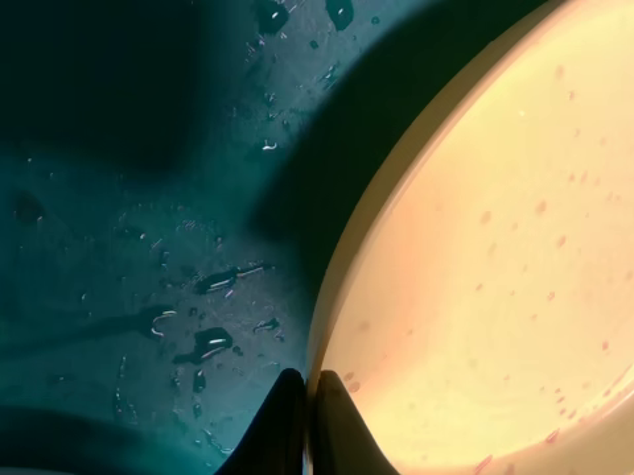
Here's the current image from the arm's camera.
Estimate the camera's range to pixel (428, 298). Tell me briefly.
Seen from the camera, pixel (428, 298) lies at a depth of 116 mm.
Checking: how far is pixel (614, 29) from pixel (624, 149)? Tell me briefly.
Taking depth into account, pixel (614, 29) and pixel (624, 149) are 33 mm apart.
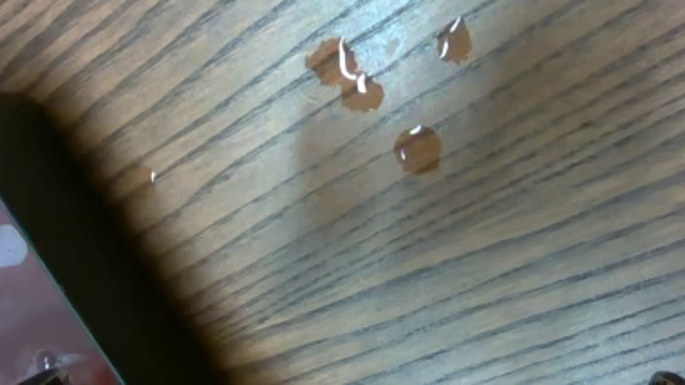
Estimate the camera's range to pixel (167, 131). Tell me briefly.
Seen from the camera, pixel (167, 131) lies at a depth of 180 mm.
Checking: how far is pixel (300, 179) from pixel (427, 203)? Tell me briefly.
Taking depth into account, pixel (300, 179) and pixel (427, 203) are 38 mm apart.
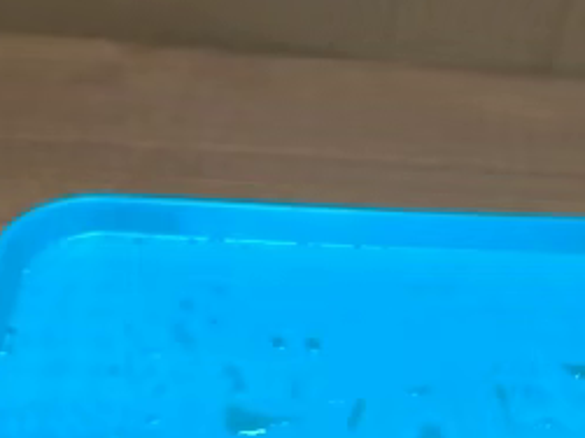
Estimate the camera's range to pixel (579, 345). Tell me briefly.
Seen from the camera, pixel (579, 345) lies at a depth of 361 mm.
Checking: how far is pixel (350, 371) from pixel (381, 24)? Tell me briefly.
Taking depth into account, pixel (350, 371) and pixel (381, 24) are 357 mm apart.
